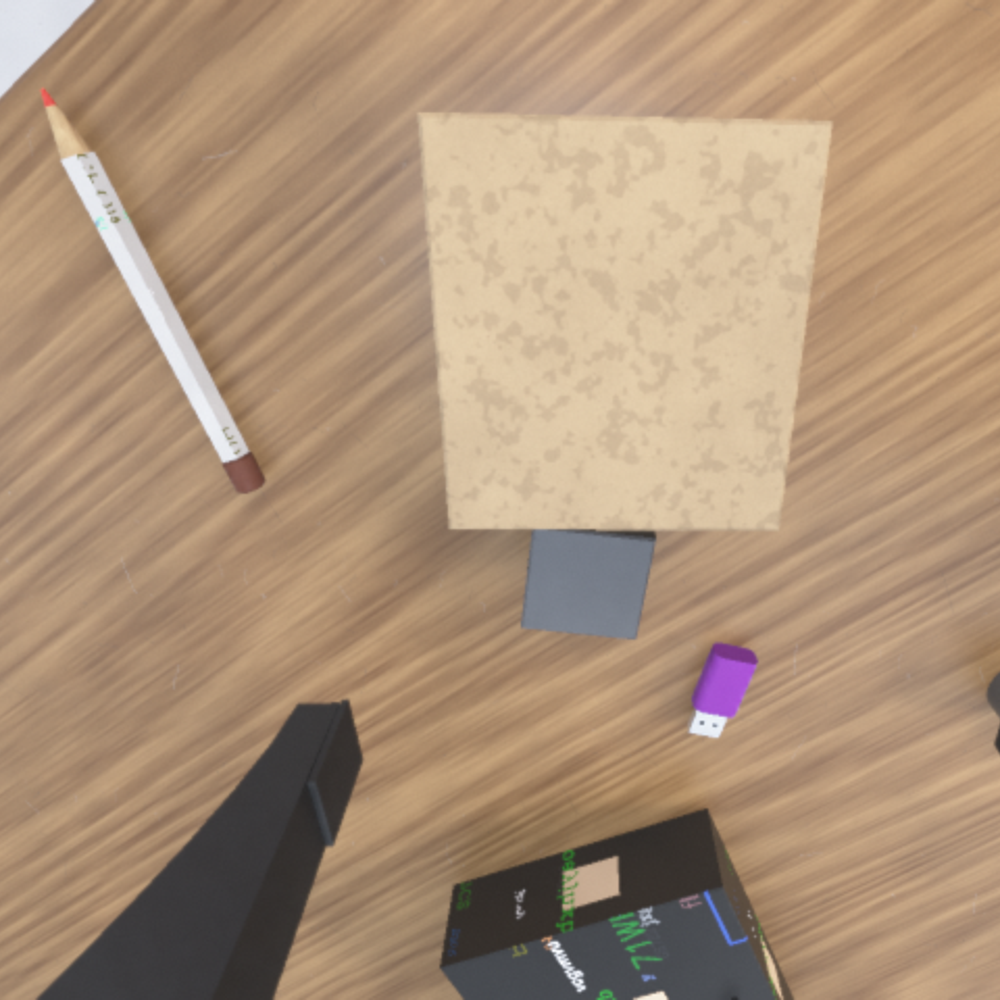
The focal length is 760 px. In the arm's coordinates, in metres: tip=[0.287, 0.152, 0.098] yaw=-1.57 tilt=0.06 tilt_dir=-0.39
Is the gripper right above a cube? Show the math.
Cube: pixel (588, 580)
Spot straight below the gripper: (644, 528)
Offset right in the picture ~ -0.013 m
Offset up in the picture ~ -0.040 m
Picture right, in the arm's axes = (cos(yaw), sin(yaw)) = (cos(-1.57), sin(-1.57)) = (0.001, -1.000)
Picture up, in the arm's axes = (-sin(yaw), cos(yaw)) = (1.000, 0.001)
Move = offset right * picture right + offset up * picture up = -0.013 * (0.001, -1.000) + (-0.040) * (1.000, 0.001) = (-0.040, 0.013) m
Goal = tip + move = (0.287, 0.152) + (-0.040, 0.013) = (0.247, 0.165) m
Distance to move = sqrt((-0.040)**2 + 0.013**2) = 0.042 m
Lined up (within 0.02 m)? 0.042 >= 0.02, so no
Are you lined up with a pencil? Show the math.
Pencil: pixel (153, 298)
Spot straight below the gripper: (644, 528)
Offset right in the picture ~ -0.132 m
Offset up in the picture ~ 0.039 m
Picture right, in the arm's axes = (cos(yaw), sin(yaw)) = (cos(-1.57), sin(-1.57)) = (0.001, -1.000)
Picture up, in the arm's axes = (-sin(yaw), cos(yaw)) = (1.000, 0.001)
Move = offset right * picture right + offset up * picture up = -0.132 * (0.001, -1.000) + 0.039 * (1.000, 0.001) = (0.039, 0.132) m
Goal = tip + move = (0.287, 0.152) + (0.039, 0.132) = (0.326, 0.284) m
Distance to move = sqrt(0.039**2 + 0.132**2) = 0.138 m
Lined up (within 0.02 m)? 0.138 >= 0.02, so no
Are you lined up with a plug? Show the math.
Plug: pixel (721, 688)
Spot straight below the gripper: (644, 528)
Offset right in the picture ~ 0.034 m
Offset up in the picture ~ -0.103 m
Picture right, in the arm's axes = (cos(yaw), sin(yaw)) = (cos(-1.57), sin(-1.57)) = (0.001, -1.000)
Picture up, in the arm's axes = (-sin(yaw), cos(yaw)) = (1.000, 0.001)
Move = offset right * picture right + offset up * picture up = 0.034 * (0.001, -1.000) + (-0.103) * (1.000, 0.001) = (-0.103, -0.034) m
Goal = tip + move = (0.287, 0.152) + (-0.103, -0.034) = (0.184, 0.118) m
Distance to move = sqrt((-0.103)**2 + (-0.034)**2) = 0.108 m
Lined up (within 0.02 m)? 0.108 >= 0.02, so no
